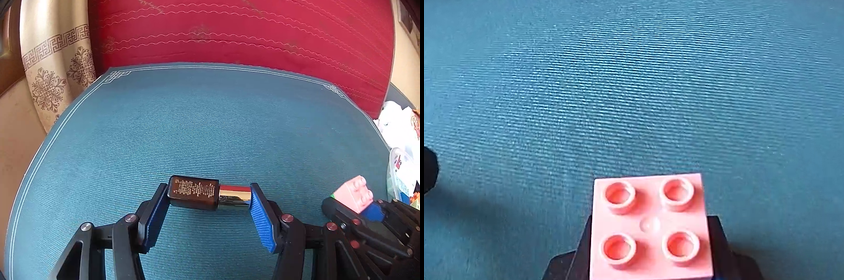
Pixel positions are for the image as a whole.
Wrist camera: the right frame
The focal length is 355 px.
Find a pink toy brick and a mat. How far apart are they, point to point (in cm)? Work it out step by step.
Pink toy brick: pixel (650, 233), depth ≈ 8.9 cm
Mat: pixel (659, 65), depth ≈ 20.6 cm
Gap across the image ≈ 6.6 cm
Depth gap = 20.6 − 8.9 = 11.7 cm
Distance = √(gap across the image² + depth gap²) = √(6.6² + 11.7²) = 13.4 cm
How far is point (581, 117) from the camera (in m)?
0.182
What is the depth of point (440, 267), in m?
0.128
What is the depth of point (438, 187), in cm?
15.5
